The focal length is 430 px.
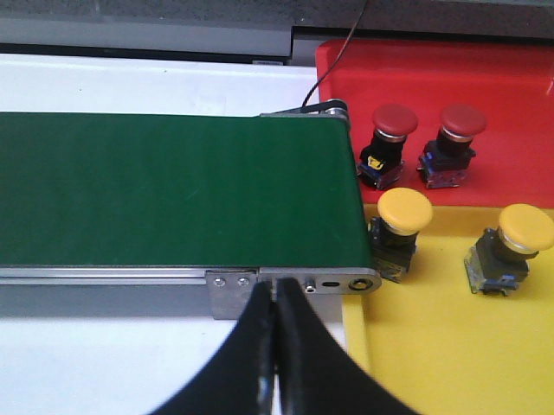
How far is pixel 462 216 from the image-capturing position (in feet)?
1.204

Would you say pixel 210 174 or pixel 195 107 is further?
pixel 195 107

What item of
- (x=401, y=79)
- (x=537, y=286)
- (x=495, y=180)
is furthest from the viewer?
(x=401, y=79)

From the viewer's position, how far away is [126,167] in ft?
1.061

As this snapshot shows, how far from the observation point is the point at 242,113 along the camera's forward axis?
48.0 cm

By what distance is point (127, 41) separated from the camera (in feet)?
1.743

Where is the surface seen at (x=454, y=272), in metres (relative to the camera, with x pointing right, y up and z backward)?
(0.150, -0.063, -0.356)

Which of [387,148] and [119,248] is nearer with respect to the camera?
[119,248]

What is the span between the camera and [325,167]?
332 millimetres

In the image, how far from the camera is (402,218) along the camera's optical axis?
0.293 metres

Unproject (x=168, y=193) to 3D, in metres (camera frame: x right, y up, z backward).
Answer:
(-0.077, 0.003, -0.309)

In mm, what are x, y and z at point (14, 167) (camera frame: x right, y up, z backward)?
(-193, 22, -319)

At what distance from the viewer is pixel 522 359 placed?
31.0 centimetres

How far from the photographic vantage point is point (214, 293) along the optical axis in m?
0.291

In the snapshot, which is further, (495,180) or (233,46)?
(233,46)

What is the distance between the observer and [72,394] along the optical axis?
28.7 cm

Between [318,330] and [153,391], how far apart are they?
24.7 cm

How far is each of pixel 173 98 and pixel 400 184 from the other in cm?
27.1

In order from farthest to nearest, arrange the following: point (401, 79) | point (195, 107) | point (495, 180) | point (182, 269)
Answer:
point (401, 79), point (195, 107), point (495, 180), point (182, 269)

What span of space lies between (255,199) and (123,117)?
14.0 cm

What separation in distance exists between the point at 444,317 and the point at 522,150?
0.234 m

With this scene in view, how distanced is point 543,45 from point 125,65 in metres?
0.508

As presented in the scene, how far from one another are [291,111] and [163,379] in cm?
24.2
